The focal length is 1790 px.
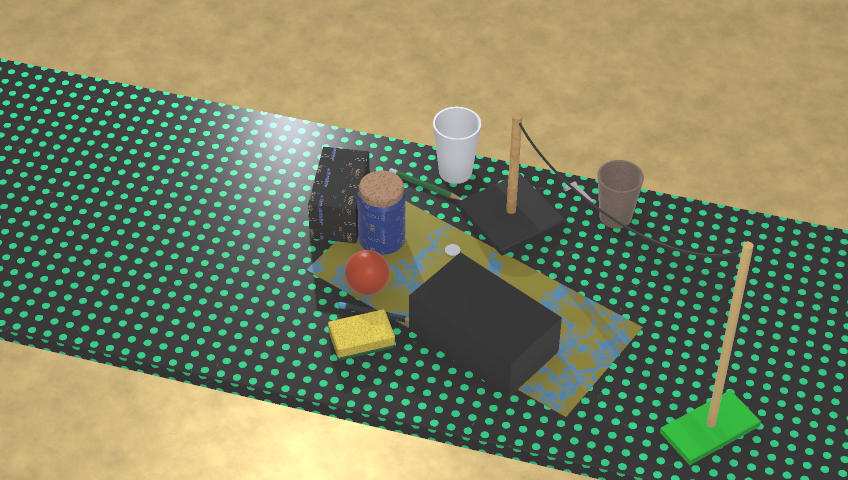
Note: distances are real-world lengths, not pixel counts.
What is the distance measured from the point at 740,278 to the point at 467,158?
25.38 inches

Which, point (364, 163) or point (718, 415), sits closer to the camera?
point (718, 415)

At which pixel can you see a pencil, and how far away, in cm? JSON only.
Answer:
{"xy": [425, 184], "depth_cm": 281.0}

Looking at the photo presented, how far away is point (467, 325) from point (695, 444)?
1.167 feet

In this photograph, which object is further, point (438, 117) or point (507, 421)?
point (438, 117)

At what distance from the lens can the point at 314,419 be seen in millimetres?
3312

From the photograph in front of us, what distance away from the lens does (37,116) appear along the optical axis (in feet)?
9.582

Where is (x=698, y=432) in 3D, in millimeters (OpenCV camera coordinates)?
(379, 266, 2476)

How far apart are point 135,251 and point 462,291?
0.519 meters

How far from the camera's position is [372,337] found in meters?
2.571

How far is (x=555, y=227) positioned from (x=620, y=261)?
0.376 ft

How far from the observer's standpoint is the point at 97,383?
11.039ft

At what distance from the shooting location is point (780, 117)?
12.750 feet

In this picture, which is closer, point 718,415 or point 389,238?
point 718,415

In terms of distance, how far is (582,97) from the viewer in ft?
12.873

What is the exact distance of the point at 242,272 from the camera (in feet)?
8.829

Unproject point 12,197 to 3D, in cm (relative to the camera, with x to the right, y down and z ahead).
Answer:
(-64.2, -6.6, 279.4)

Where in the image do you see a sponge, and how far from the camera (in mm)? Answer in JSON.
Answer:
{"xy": [361, 334], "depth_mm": 2575}

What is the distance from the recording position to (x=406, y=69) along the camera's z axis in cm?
398.1
